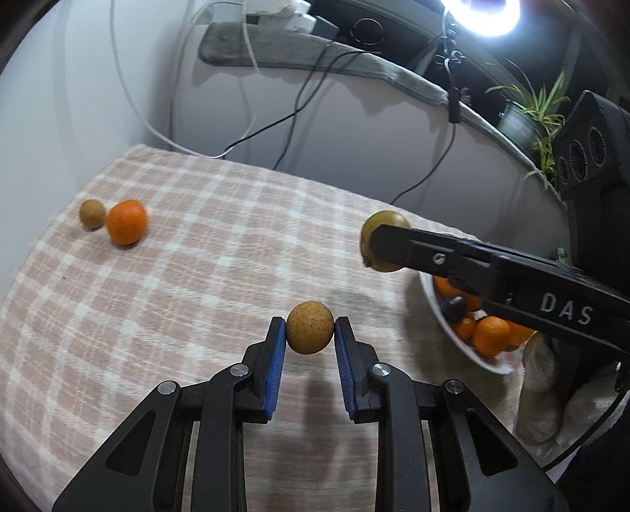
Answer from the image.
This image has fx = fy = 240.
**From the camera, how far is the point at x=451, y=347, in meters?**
0.19 meters

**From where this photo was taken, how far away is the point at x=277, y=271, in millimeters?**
192 millimeters

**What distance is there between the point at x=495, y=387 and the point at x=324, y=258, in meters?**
0.22 meters

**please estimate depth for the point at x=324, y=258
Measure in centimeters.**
22 centimeters

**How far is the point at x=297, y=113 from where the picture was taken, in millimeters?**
362 millimeters

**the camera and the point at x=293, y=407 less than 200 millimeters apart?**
yes

